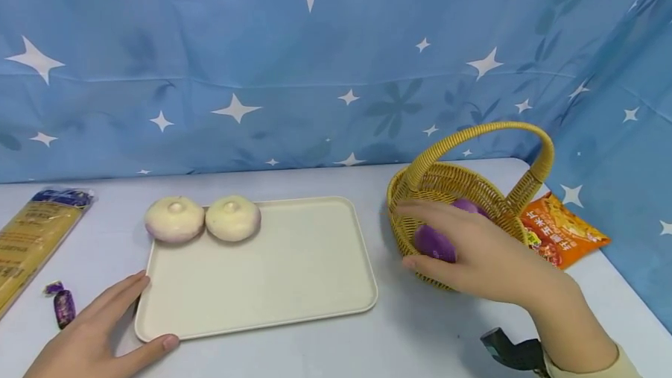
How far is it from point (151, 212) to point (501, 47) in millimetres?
568

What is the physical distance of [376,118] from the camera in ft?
1.859

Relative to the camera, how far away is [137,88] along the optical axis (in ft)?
1.547

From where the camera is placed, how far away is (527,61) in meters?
0.534

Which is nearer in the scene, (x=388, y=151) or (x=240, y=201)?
(x=240, y=201)

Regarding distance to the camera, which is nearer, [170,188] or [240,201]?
[240,201]

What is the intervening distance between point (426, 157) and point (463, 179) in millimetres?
243

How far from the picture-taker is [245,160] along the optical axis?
615 millimetres

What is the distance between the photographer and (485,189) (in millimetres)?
588

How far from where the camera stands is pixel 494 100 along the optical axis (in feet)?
1.946

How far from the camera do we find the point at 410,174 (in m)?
0.431

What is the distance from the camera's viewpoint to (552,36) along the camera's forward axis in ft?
1.649

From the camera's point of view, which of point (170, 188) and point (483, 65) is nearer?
point (483, 65)

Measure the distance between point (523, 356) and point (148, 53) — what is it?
0.566m

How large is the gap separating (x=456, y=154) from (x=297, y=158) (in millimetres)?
333

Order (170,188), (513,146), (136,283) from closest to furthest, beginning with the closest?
(136,283) → (170,188) → (513,146)

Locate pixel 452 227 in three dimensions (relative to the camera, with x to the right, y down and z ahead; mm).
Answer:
(119, 44, 353)

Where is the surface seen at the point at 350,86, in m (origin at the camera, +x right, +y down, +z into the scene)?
(0.021, -0.161, 0.487)

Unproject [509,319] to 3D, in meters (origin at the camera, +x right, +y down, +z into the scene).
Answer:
(0.245, 0.205, 0.493)

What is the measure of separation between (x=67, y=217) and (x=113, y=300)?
19.5 centimetres

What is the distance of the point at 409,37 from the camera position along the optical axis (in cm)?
44.2

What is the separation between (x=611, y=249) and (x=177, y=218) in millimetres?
685

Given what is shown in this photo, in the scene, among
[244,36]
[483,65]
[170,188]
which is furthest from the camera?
[170,188]
